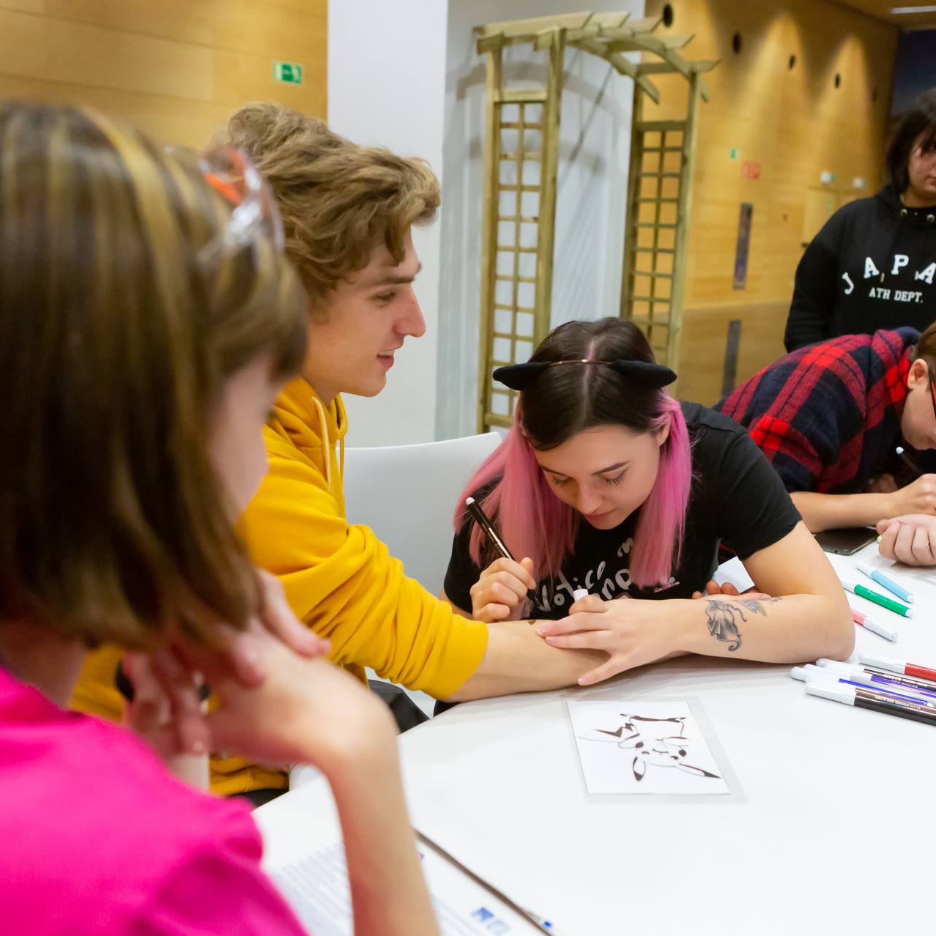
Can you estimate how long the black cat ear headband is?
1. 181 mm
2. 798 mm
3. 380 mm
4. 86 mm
1

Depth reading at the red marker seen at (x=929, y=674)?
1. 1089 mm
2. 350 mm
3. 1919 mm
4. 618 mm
1

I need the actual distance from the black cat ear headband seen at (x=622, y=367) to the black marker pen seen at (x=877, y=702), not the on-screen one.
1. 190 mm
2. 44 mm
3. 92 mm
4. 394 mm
4

